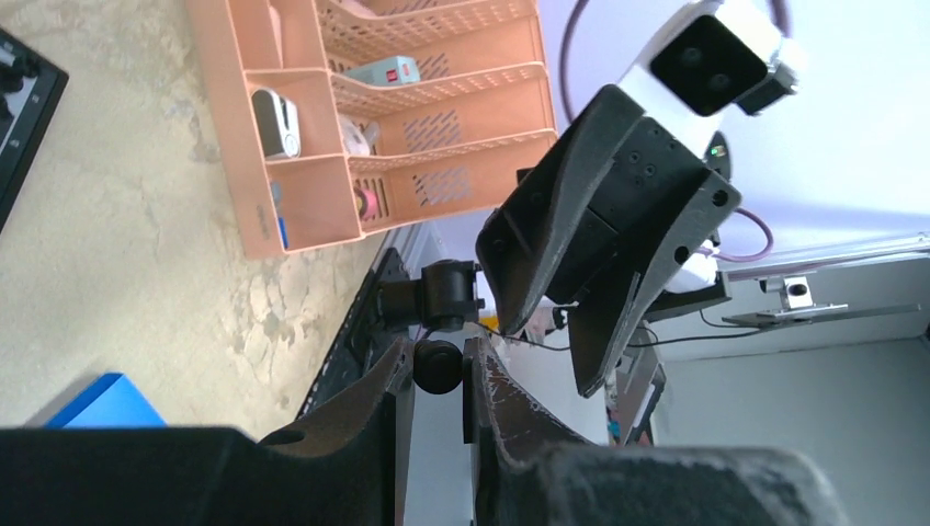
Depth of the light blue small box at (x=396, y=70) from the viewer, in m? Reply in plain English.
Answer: The camera depth at the light blue small box at (x=396, y=70) is 0.554 meters.
